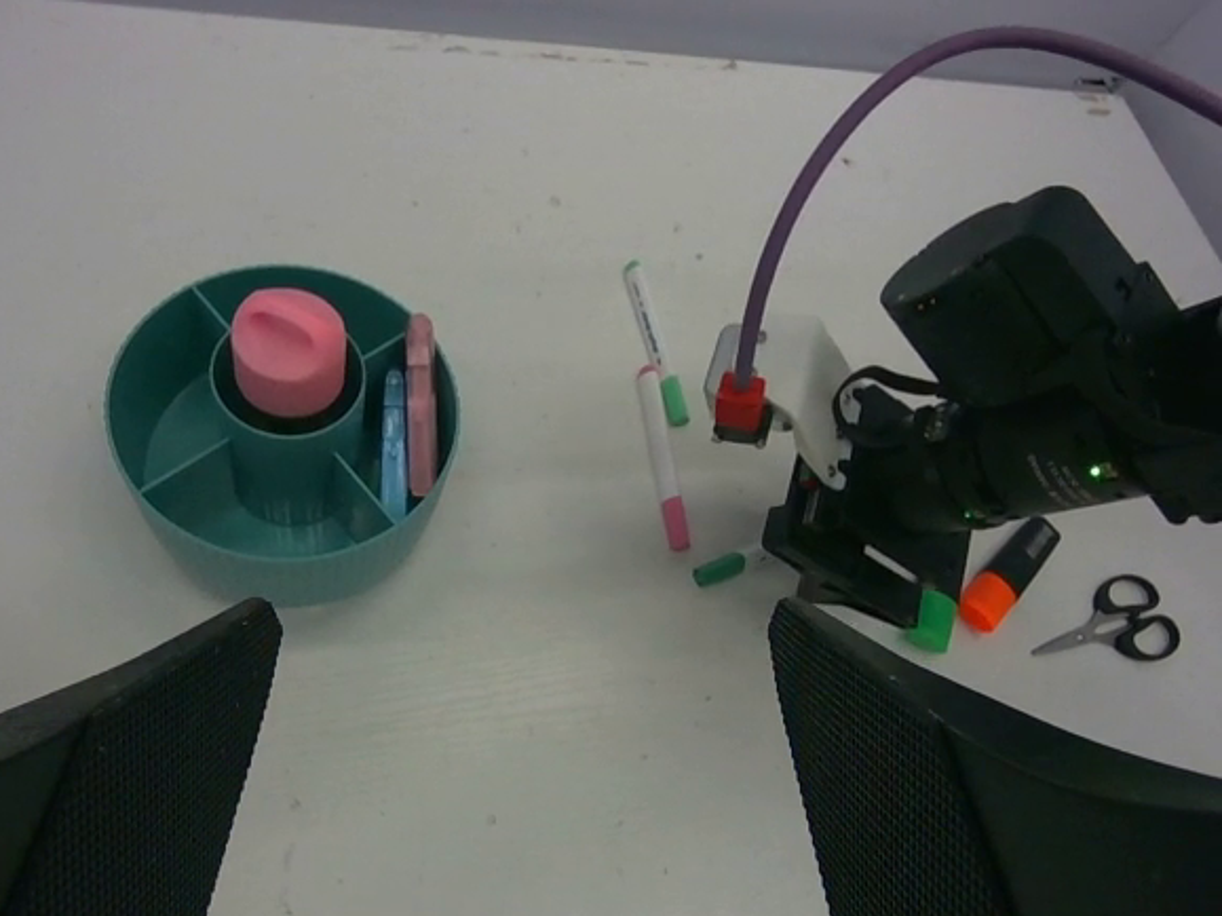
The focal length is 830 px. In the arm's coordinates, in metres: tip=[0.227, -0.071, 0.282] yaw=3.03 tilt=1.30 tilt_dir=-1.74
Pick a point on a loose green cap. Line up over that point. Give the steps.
Loose green cap: pixel (724, 562)
Spot straight below the gripper: (401, 811)
Gap right in the picture ≈ 0.173 m
Gap up in the picture ≈ 0.140 m
Picture right, in the arm's axes = (cos(yaw), sin(yaw)) = (cos(3.03), sin(3.03)) = (-0.994, 0.111)
Picture up, in the arm's axes = (-sin(yaw), cos(yaw)) = (-0.111, -0.994)
Move = gap right * picture right + gap up * picture up = 0.173 * (-0.994, 0.111) + 0.140 * (-0.111, -0.994) = (-0.188, -0.120) m
Goal = tip + move = (0.227, -0.071) + (-0.188, -0.120) = (0.039, -0.191) m
Length of the move = sqrt((-0.188)^2 + (-0.120)^2) = 0.223 m
Already lined up (within 0.02 m)? 0.223 >= 0.02, so no
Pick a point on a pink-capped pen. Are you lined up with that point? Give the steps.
Pink-capped pen: pixel (667, 484)
Spot straight below the gripper: (401, 811)
Gap right in the picture ≈ 0.141 m
Gap up in the picture ≈ 0.188 m
Picture right, in the arm's axes = (cos(yaw), sin(yaw)) = (cos(3.03), sin(3.03)) = (-0.994, 0.111)
Picture up, in the arm's axes = (-sin(yaw), cos(yaw)) = (-0.111, -0.994)
Move = gap right * picture right + gap up * picture up = 0.141 * (-0.994, 0.111) + 0.188 * (-0.111, -0.994) = (-0.161, -0.171) m
Goal = tip + move = (0.227, -0.071) + (-0.161, -0.171) = (0.066, -0.242) m
Length of the move = sqrt((-0.161)^2 + (-0.171)^2) = 0.235 m
Lined up (within 0.02 m)? 0.235 >= 0.02, so no
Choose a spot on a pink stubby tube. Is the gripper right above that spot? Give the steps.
Pink stubby tube: pixel (288, 355)
Spot straight below the gripper: (401, 811)
Gap right in the picture ≈ -0.064 m
Gap up in the picture ≈ 0.141 m
Picture right, in the arm's axes = (cos(yaw), sin(yaw)) = (cos(3.03), sin(3.03)) = (-0.994, 0.111)
Picture up, in the arm's axes = (-sin(yaw), cos(yaw)) = (-0.111, -0.994)
Move = gap right * picture right + gap up * picture up = -0.064 * (-0.994, 0.111) + 0.141 * (-0.111, -0.994) = (0.048, -0.147) m
Goal = tip + move = (0.227, -0.071) + (0.048, -0.147) = (0.275, -0.218) m
Length of the move = sqrt(0.048^2 + (-0.147)^2) = 0.155 m
Lined up (within 0.02 m)? 0.155 >= 0.02, so no
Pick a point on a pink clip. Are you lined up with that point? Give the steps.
Pink clip: pixel (421, 399)
Spot straight below the gripper: (401, 811)
Gap right in the picture ≈ -0.012 m, ignoring height (the point only appears right of the landing spot because of the viewpoint)
Gap up in the picture ≈ 0.167 m
Picture right, in the arm's axes = (cos(yaw), sin(yaw)) = (cos(3.03), sin(3.03)) = (-0.994, 0.111)
Picture up, in the arm's axes = (-sin(yaw), cos(yaw)) = (-0.111, -0.994)
Move = gap right * picture right + gap up * picture up = -0.012 * (-0.994, 0.111) + 0.167 * (-0.111, -0.994) = (-0.007, -0.167) m
Goal = tip + move = (0.227, -0.071) + (-0.007, -0.167) = (0.220, -0.238) m
Length of the move = sqrt((-0.007)^2 + (-0.167)^2) = 0.167 m
Lined up (within 0.02 m)? 0.167 >= 0.02, so no
